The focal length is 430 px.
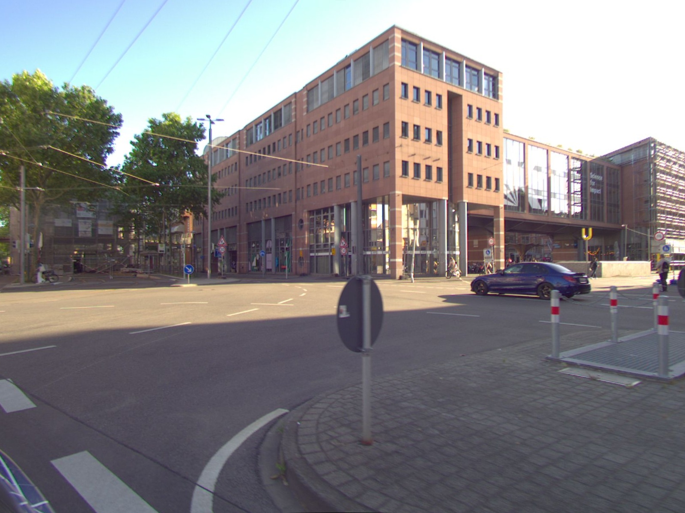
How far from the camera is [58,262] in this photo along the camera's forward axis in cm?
6343

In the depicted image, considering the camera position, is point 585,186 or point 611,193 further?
point 611,193

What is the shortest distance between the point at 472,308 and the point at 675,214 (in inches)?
2918

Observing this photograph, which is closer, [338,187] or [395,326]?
[395,326]

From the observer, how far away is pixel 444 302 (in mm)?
21254

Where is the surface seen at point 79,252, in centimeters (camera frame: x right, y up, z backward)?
(-3998, 54, -6509)

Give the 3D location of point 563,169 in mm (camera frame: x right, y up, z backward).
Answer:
(31910, 12137, -61564)

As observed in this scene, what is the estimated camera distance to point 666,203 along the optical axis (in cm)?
6925

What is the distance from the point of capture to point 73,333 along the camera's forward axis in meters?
14.2

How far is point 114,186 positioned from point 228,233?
86.5 ft

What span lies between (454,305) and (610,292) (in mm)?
6192

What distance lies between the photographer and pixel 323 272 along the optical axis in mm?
44293

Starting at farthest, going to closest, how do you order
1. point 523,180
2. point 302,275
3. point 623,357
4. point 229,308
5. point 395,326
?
point 523,180
point 302,275
point 229,308
point 395,326
point 623,357

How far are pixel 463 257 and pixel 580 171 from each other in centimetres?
3790

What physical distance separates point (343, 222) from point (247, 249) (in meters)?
22.0

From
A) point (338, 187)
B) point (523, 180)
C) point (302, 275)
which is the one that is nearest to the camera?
point (338, 187)

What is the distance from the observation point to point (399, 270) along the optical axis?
34328 mm

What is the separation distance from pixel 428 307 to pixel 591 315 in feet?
20.7

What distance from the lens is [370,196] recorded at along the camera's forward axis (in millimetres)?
36905

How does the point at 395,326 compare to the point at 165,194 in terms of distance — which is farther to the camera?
the point at 165,194

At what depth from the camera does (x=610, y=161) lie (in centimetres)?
7477

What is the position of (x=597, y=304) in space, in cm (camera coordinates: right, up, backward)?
(878, -162, -1473)

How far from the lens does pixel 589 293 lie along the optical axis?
584 inches
